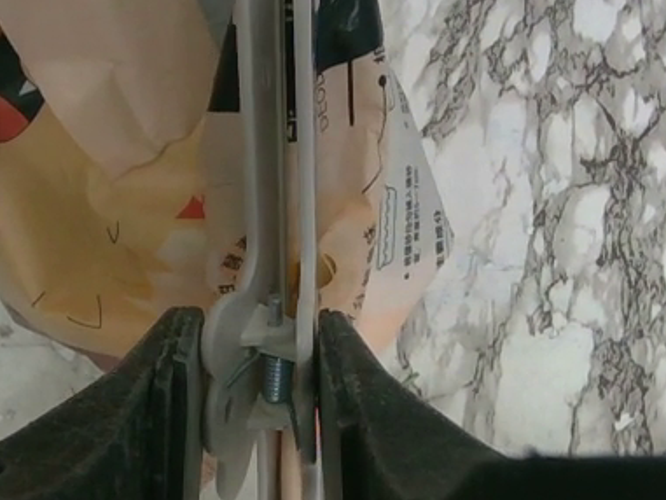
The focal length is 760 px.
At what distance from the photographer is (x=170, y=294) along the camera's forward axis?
0.591 feet

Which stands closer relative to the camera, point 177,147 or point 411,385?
point 177,147

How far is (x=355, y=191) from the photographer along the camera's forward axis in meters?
0.159

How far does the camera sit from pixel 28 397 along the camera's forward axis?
265 millimetres

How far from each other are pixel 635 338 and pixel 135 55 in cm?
25.3

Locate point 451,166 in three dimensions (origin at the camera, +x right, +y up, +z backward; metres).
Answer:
(0.047, 0.033, -0.307)

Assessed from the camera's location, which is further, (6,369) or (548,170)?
(548,170)

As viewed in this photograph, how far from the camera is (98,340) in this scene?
18.2 cm

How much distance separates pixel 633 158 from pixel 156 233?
0.231 m

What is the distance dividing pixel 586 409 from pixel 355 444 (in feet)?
0.878

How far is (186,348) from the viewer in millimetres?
118

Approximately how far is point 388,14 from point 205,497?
0.199 metres

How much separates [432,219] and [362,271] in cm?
6.0

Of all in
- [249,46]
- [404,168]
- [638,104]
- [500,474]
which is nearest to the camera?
[500,474]

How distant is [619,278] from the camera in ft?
1.080

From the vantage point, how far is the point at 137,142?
0.567ft

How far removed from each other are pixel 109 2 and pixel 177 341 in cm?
8.3

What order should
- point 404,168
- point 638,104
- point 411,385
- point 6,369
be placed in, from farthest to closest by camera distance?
point 638,104
point 411,385
point 6,369
point 404,168

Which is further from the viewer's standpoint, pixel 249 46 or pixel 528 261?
pixel 528 261

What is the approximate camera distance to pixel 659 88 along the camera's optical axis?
1.095 feet

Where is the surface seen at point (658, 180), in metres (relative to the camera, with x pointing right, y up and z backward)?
(0.140, 0.030, -0.334)

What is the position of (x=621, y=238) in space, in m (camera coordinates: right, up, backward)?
(0.122, 0.005, -0.329)

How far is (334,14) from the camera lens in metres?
0.144
